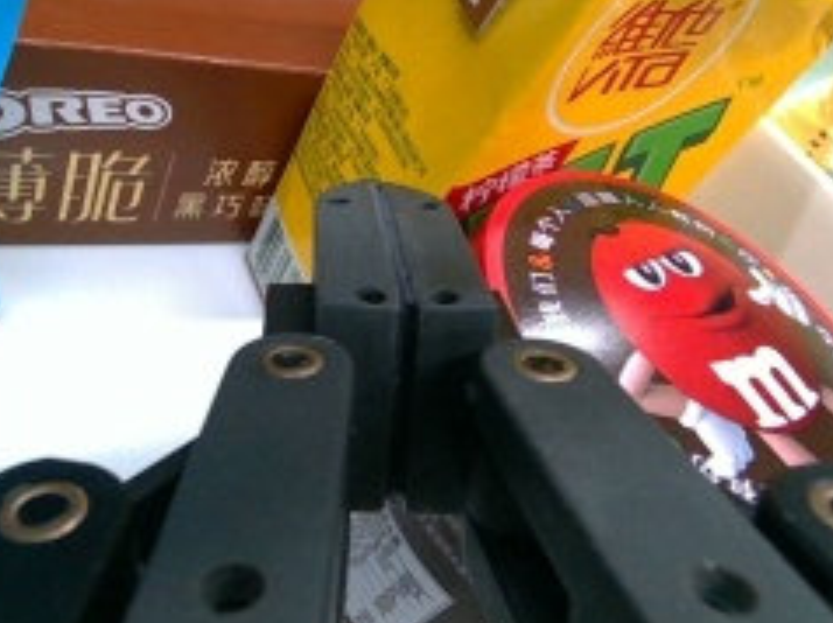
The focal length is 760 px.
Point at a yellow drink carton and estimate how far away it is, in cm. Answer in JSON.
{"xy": [596, 15], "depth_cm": 10.0}
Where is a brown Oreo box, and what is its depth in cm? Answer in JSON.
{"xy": [183, 26], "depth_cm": 14.6}
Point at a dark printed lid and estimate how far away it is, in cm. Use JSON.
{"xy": [621, 274], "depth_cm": 9.4}
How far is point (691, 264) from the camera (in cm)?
10.1
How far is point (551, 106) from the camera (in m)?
0.113
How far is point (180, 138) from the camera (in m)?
0.153
